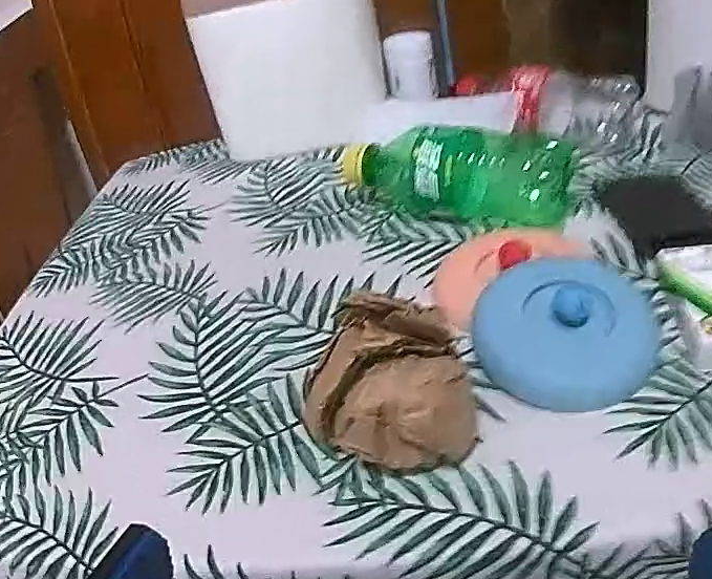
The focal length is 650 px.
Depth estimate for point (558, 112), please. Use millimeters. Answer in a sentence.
Along the camera's viewing axis, point (558, 112) is 453 mm out.
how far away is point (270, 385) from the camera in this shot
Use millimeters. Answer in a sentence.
The distance between the camera and point (270, 385) comes out to 322 mm.
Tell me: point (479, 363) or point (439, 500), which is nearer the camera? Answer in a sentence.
In the comparison between point (479, 363) and point (439, 500), the closer to the camera is point (439, 500).
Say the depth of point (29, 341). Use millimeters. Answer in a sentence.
Point (29, 341) appears at a camera distance of 412 mm.
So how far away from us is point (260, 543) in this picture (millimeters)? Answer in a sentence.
The photo places point (260, 543) at a depth of 248 mm.
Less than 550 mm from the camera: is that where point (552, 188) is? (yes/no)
Yes.
